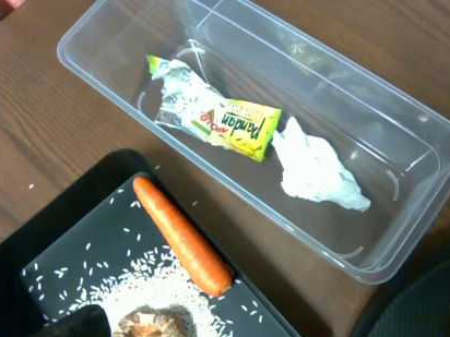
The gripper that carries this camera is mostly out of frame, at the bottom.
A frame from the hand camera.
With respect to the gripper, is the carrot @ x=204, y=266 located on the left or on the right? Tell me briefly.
left
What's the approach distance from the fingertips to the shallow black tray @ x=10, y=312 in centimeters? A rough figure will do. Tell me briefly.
Looks like 17 centimetres.
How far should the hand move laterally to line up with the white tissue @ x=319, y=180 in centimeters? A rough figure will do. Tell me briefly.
Around 4 centimetres to the right.
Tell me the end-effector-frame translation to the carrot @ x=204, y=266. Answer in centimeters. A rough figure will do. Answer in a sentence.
Go 6 centimetres to the left, 12 centimetres down and 18 centimetres forward.
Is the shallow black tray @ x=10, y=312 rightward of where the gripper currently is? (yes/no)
No.
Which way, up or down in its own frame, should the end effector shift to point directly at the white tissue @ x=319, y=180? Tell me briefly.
It's down.
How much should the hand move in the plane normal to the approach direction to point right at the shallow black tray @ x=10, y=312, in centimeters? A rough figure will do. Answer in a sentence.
The gripper should go 24 centimetres to the left and 17 centimetres down.
